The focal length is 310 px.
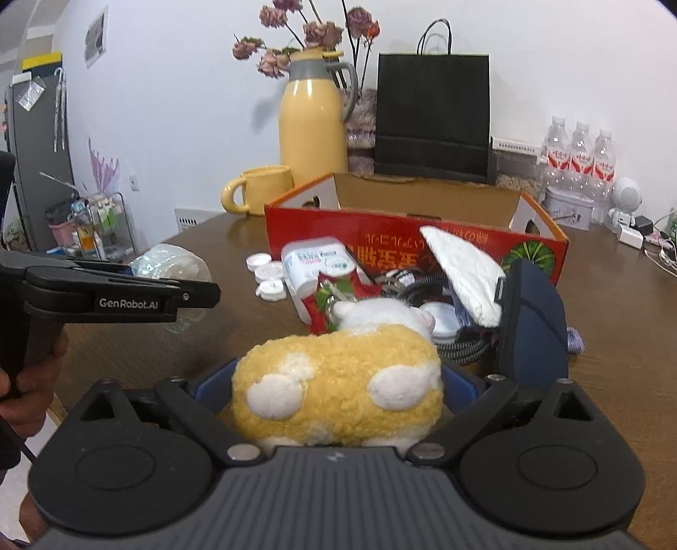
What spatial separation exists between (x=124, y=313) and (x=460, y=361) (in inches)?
8.39

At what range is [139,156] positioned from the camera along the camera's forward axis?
49.37 inches

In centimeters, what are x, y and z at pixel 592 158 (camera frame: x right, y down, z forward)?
(56.2, -27.4, 48.7)

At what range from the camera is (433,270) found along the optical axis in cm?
31.0

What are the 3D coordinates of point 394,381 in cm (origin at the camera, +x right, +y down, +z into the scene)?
(1.6, 2.8, 8.7)

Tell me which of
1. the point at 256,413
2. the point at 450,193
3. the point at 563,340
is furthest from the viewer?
the point at 450,193

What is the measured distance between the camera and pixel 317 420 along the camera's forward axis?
0.085 metres

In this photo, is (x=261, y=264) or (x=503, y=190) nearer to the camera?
(x=261, y=264)

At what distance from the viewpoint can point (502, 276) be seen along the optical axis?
24.4 cm

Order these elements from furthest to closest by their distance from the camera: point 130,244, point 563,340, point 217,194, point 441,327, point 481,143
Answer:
point 130,244, point 217,194, point 481,143, point 441,327, point 563,340

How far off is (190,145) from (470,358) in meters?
1.249

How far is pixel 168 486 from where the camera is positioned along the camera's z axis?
41mm

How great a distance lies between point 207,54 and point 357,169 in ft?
2.515

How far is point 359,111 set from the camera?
63.3 centimetres

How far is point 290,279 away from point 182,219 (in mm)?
1221

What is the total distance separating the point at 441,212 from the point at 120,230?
1.831m

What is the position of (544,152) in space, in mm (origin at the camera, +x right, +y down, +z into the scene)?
(463, -292, 554)

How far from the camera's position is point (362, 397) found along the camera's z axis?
0.284 feet

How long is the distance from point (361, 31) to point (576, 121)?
1.703ft

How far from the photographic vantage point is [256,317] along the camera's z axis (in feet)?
0.921

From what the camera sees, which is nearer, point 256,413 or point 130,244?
point 256,413

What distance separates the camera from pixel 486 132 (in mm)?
530

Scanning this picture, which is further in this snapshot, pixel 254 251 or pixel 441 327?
pixel 254 251
